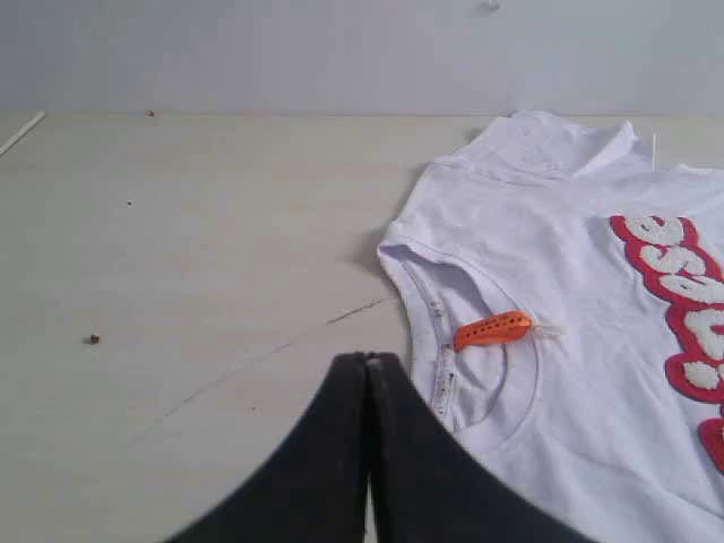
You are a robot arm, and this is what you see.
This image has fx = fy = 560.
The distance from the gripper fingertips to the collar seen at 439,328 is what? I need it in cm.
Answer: I estimate 26.4 cm.
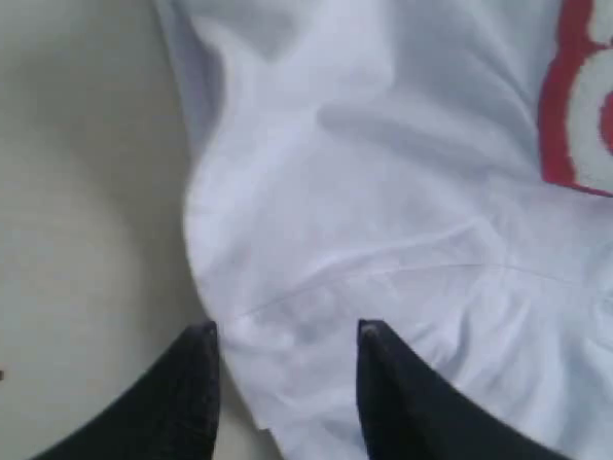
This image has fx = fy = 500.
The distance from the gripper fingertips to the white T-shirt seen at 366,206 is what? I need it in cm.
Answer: I estimate 11.1 cm.
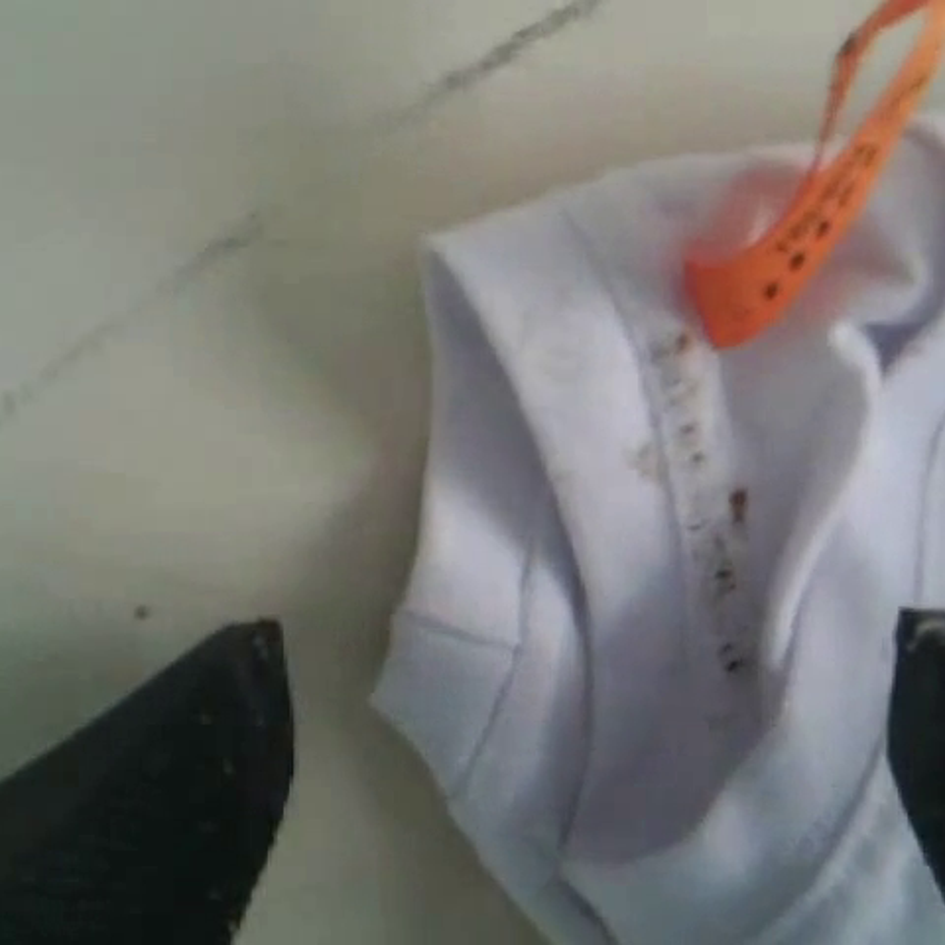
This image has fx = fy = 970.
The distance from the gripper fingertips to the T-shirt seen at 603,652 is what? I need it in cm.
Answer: I estimate 1.4 cm.
